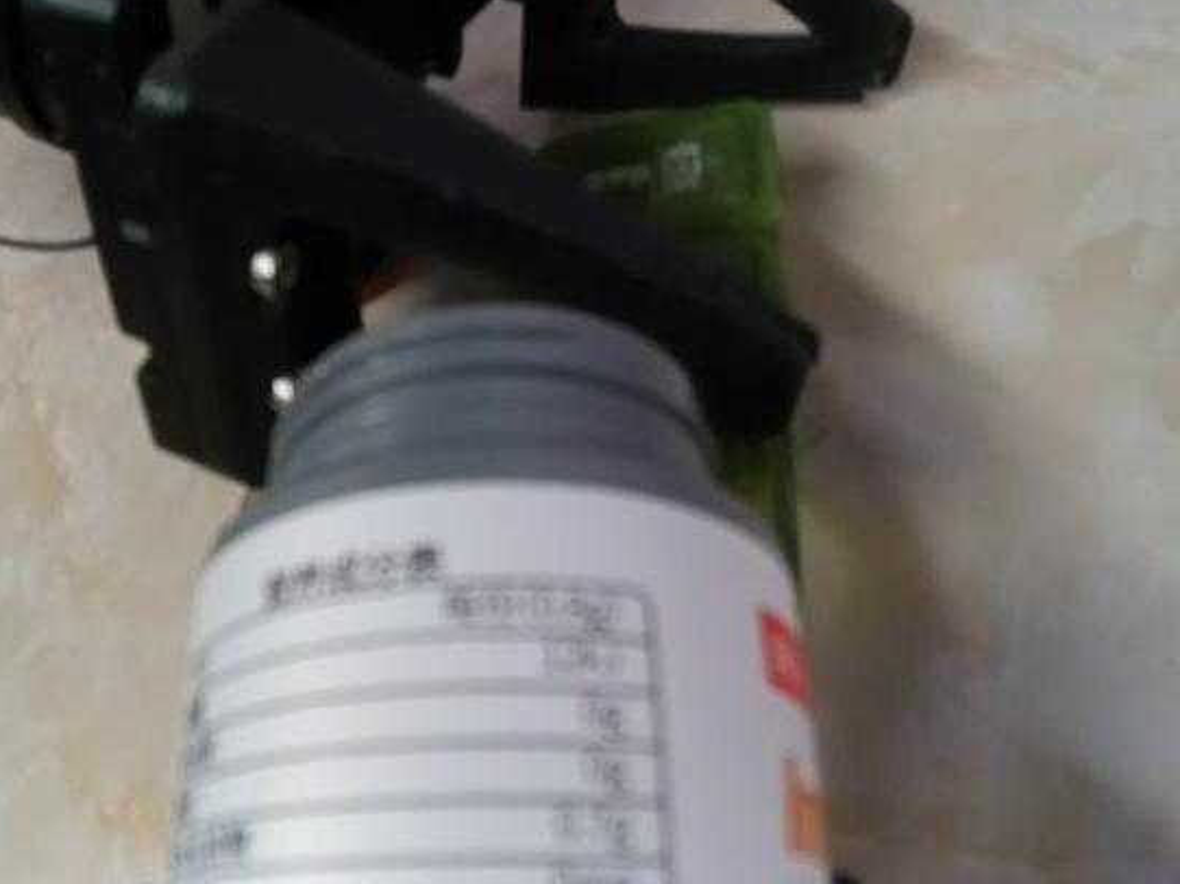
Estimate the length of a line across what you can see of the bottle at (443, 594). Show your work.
Physical span ≈ 4.5 cm
Opposite edges: (201, 594), (793, 594)
Span in pixels = 793 − 201 = 592 px
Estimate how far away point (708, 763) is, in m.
0.066
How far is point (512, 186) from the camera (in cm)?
11.9
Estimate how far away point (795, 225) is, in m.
0.186
